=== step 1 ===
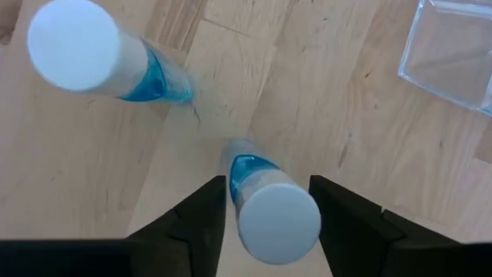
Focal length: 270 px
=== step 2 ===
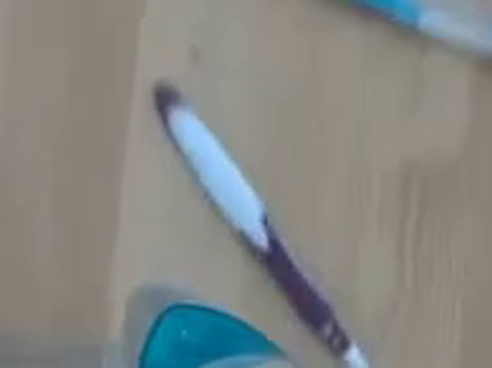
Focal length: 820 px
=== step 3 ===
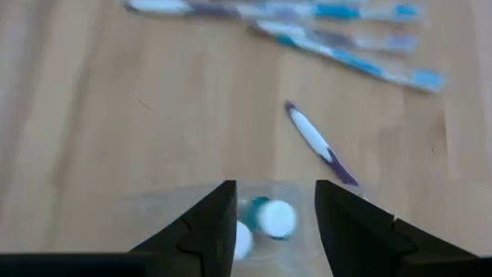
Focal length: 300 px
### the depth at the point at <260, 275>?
10.5 inches, roughly.

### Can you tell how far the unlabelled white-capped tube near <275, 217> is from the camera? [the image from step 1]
2.6 inches from the camera.

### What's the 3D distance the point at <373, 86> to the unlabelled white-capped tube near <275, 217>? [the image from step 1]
It's about 5.1 inches.

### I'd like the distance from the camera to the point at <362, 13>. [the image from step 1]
The depth is 6.2 inches.

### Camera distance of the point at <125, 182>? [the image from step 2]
Depth: 11.6 inches.

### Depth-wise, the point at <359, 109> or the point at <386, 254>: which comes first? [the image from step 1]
The point at <386, 254>, it seems.

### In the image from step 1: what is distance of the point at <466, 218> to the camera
6.8 inches.

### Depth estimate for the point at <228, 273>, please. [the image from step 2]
About 11.8 inches from the camera.

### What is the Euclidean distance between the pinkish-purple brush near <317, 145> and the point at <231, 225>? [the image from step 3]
Estimated: 8.8 inches.

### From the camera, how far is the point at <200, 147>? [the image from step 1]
Somewhere near 6.2 inches.

